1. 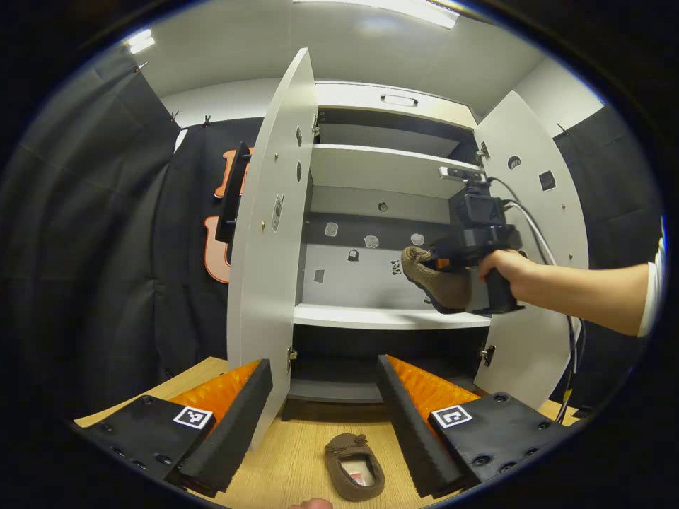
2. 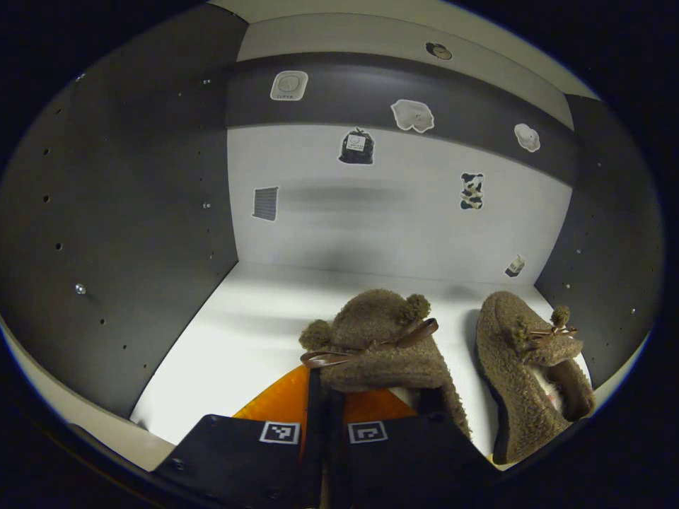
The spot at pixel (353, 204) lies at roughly 11 inches from the camera.
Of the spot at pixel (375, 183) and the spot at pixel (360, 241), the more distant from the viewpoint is the spot at pixel (360, 241).
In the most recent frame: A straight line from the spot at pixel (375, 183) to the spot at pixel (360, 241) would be 4 inches long.
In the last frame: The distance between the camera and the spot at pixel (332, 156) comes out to 10 inches.
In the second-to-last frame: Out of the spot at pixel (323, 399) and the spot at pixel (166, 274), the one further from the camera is the spot at pixel (166, 274).
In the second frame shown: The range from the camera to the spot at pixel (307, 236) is 12 inches.
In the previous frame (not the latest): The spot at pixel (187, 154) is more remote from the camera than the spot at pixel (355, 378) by 15 inches.
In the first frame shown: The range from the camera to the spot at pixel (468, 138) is 26 inches.
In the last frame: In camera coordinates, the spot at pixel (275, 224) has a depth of 12 inches.
